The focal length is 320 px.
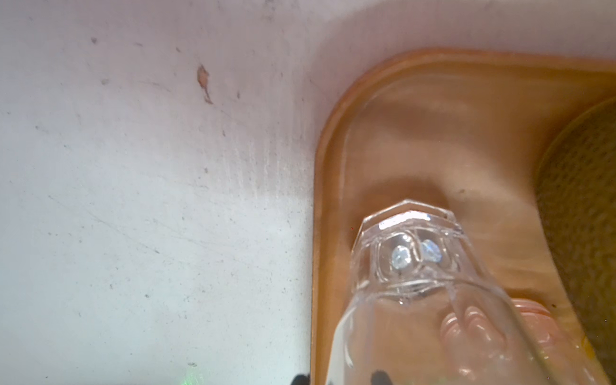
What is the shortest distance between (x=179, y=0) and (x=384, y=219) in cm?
9.1

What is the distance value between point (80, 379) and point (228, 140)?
0.673 feet

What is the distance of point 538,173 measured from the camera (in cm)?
10.6

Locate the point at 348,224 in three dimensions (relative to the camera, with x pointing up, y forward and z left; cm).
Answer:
(-1.2, 12.5, -1.7)

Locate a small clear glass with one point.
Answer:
(405,252)

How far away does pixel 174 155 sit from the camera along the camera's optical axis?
0.397 feet

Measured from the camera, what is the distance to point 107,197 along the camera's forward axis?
13.4 centimetres

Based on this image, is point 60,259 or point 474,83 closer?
point 474,83

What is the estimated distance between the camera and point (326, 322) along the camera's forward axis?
0.155m

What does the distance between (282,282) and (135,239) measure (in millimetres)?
66

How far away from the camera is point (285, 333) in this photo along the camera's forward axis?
175mm

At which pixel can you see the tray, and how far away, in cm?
[326,183], 11.4 cm

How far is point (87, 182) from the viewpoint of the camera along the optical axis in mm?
131

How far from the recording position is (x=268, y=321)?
170mm

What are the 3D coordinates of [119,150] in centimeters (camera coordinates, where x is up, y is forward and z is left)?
(1.3, 12.2, 6.6)

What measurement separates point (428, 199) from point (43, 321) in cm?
21.0

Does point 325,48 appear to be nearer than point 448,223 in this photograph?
Yes

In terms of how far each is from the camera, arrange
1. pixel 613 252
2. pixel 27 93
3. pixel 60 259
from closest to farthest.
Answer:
pixel 613 252 < pixel 27 93 < pixel 60 259

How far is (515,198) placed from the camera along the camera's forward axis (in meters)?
0.113
